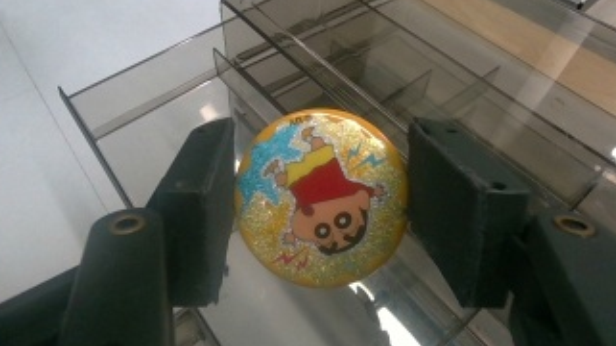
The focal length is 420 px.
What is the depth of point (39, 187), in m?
0.24
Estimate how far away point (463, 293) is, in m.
0.07
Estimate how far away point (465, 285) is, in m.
0.07
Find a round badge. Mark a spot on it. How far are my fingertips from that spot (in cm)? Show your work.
Where the fingertips would meet: pixel (318, 152), depth ≈ 11.2 cm
Round badge: pixel (321, 183), depth ≈ 8.6 cm
Forward = object depth − fingertip depth = 8.6 − 11.2 = -2.6 cm
Right of the fingertips ≈ -0.1 cm
Down from the fingertips ≈ 0.5 cm
Distance = √(forward² + right² + down²) = √((-2.6)² + (-0.1)² + 0.5²) = 2.6 cm
